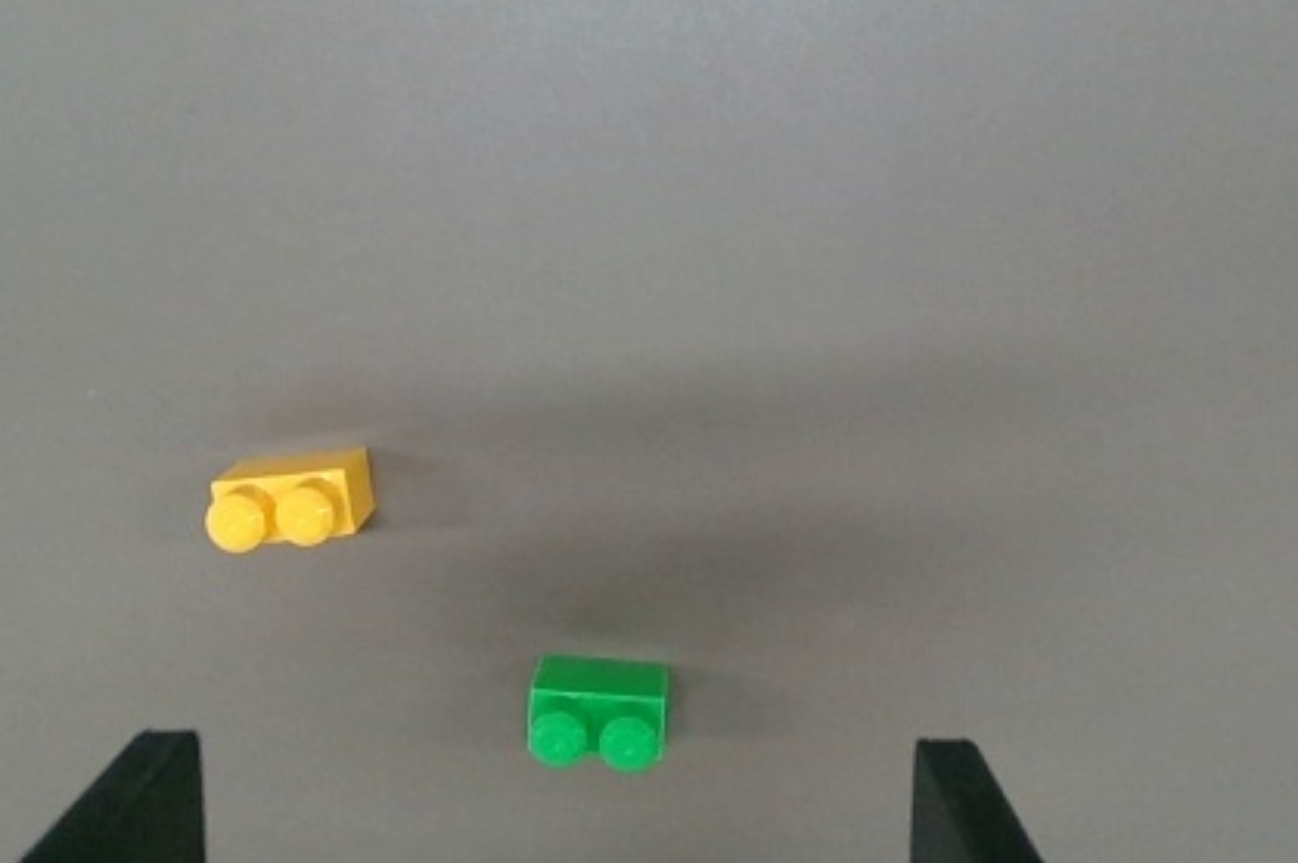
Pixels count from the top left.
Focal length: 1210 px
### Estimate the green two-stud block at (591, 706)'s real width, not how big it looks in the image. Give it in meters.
My estimate is 0.043 meters.

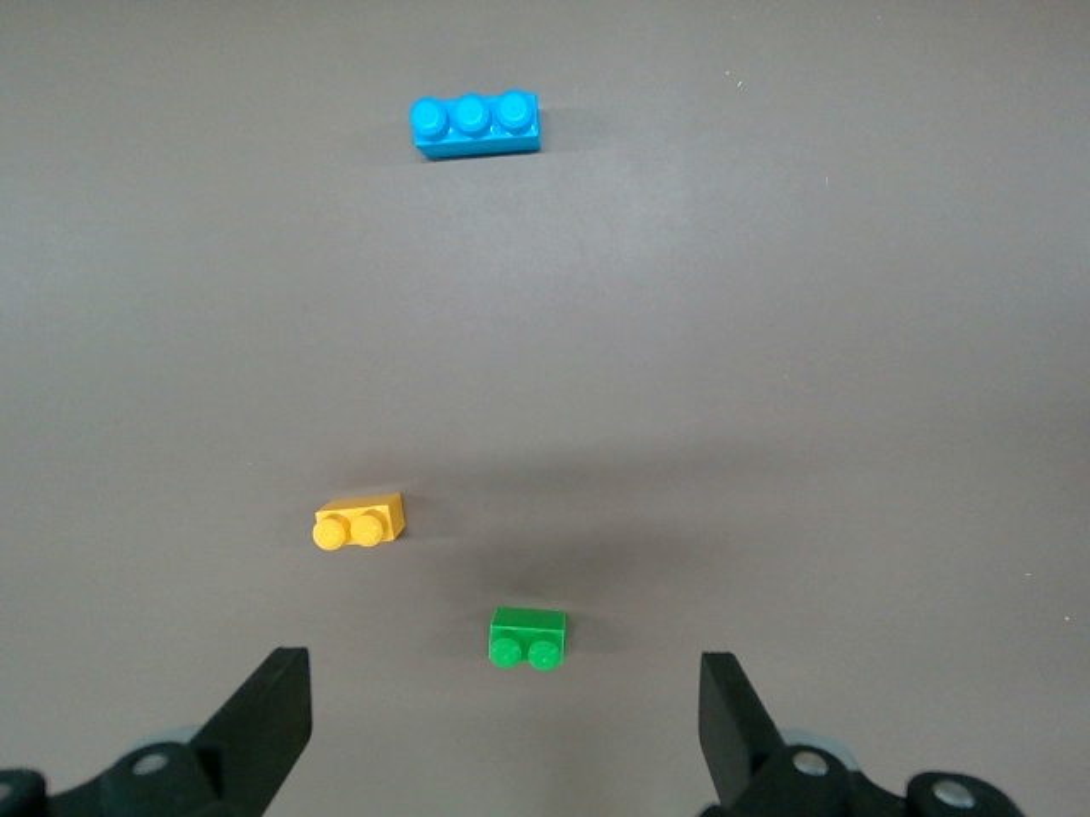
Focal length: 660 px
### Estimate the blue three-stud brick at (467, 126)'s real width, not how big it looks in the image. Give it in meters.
My estimate is 0.046 meters.

